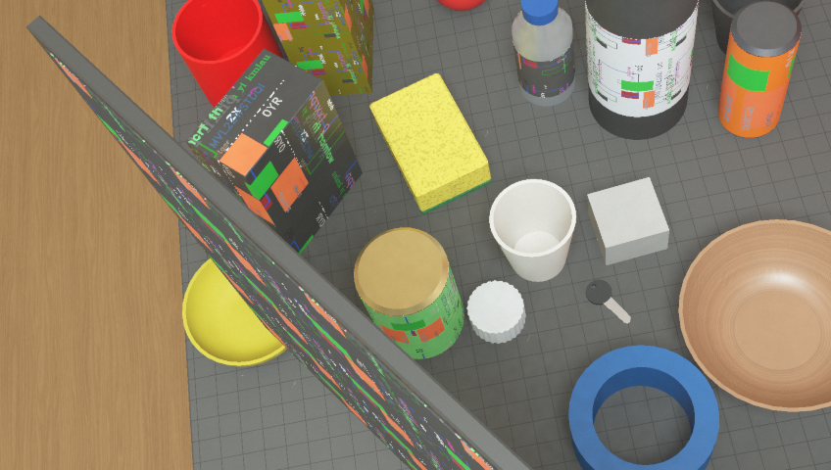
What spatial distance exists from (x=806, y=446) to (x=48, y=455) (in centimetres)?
142.6

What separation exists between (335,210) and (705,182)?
1.072ft

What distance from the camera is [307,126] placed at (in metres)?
0.904

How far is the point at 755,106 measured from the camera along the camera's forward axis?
931mm

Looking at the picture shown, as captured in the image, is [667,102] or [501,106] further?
[501,106]

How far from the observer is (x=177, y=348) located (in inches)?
77.62

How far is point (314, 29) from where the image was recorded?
38.28 inches

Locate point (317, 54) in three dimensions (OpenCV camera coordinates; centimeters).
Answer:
(-8.7, -16.2, 100.6)

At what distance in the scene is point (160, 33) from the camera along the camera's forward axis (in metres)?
2.275

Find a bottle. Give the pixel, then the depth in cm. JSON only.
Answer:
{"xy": [544, 52], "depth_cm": 95.1}

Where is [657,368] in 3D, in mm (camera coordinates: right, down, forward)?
(185, 102, 859)

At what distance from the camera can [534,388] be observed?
3.011 feet

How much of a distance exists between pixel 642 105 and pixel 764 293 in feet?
0.608

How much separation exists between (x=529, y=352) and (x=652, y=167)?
0.200 m

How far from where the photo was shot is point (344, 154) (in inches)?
38.60

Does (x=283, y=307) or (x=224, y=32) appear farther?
(x=224, y=32)

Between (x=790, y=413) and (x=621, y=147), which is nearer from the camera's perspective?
(x=790, y=413)

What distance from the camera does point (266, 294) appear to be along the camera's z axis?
1.882ft
